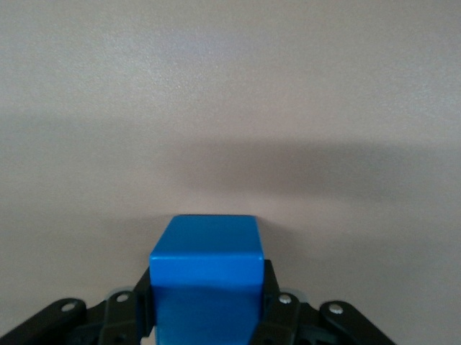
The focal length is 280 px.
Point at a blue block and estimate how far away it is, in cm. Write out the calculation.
Position in the image: (207, 258)
Edges: (150, 279), (263, 279)
Span in pixels = 263 − 150 = 113 px
Real span ≈ 5.0 cm
Distance from the camera = focal length × real span / span in pixels = 280 × 5.0 / 113 = 12.4 cm
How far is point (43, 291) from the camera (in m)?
0.18
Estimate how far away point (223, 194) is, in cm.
16.1
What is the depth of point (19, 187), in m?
0.17
